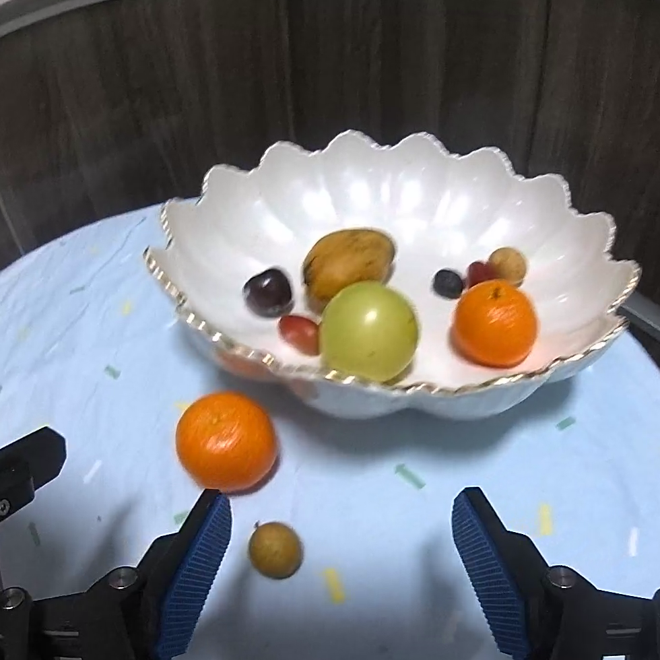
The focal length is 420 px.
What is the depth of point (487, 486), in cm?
17.8
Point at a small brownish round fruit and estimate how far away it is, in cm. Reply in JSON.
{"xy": [275, 549], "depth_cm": 14.6}
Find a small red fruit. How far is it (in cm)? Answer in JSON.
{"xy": [300, 334], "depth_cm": 22.1}
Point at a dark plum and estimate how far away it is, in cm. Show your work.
Pixel: (268, 292)
Opposite edges: (248, 306), (290, 285)
Span in the image = √((290 − 248)² + (306 − 285)²) = 47 px
True span ≈ 2.8 cm
Depth = focal length × true span / span in the image = 420 × 2.8 / 47 = 25.0 cm
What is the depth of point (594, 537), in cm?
15.5
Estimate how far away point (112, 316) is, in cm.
26.5
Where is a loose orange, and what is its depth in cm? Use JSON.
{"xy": [227, 440], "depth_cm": 16.5}
